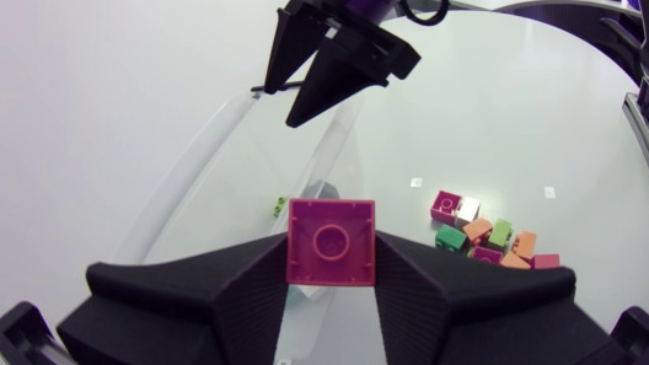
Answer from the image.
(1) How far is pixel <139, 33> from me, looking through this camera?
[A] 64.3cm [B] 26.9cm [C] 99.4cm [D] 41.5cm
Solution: D
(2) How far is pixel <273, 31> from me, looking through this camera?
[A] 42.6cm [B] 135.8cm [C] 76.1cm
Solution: C
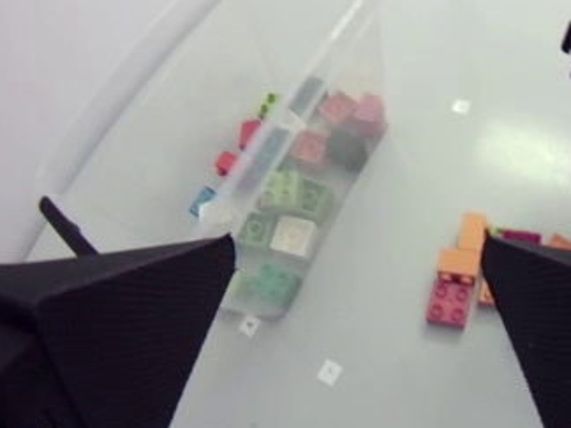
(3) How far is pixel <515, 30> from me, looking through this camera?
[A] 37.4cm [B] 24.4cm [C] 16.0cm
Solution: A
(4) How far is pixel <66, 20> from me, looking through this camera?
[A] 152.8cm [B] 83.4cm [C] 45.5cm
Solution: C
